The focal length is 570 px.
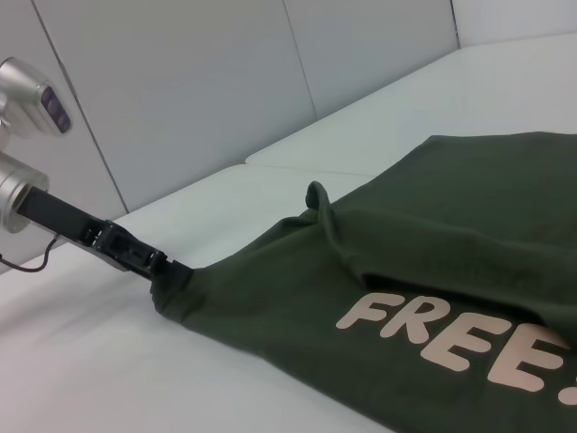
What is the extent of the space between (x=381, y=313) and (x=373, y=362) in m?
0.052

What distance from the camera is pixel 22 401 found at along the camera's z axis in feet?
1.478

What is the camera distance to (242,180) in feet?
2.702

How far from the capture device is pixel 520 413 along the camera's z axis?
0.890 feet

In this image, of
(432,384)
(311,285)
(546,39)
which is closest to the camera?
(432,384)

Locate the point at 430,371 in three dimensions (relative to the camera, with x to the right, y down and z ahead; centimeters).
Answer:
(7.9, 8.6, 31.8)

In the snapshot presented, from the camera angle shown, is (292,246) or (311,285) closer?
(311,285)

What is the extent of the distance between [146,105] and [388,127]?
14.13 inches

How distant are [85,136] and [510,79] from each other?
62.3 cm

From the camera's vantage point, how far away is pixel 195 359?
1.386 ft

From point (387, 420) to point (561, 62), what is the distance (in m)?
0.740

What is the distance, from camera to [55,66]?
77.6cm

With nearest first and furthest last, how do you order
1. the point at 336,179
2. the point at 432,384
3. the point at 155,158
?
the point at 432,384 → the point at 336,179 → the point at 155,158

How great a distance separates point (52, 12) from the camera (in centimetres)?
76.5

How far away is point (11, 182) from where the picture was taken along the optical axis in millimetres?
489

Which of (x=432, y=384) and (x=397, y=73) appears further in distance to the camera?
(x=397, y=73)

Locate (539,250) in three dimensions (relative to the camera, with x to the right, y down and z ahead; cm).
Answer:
(17.5, 2.4, 39.7)

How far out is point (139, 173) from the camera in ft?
2.810

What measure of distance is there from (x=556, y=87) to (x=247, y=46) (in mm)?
471

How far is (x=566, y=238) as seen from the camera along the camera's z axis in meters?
0.402

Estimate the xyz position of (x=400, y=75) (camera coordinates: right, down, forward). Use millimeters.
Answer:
(220, -278, 1122)

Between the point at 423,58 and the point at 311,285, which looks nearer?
the point at 311,285

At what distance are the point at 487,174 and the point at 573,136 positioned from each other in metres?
0.102
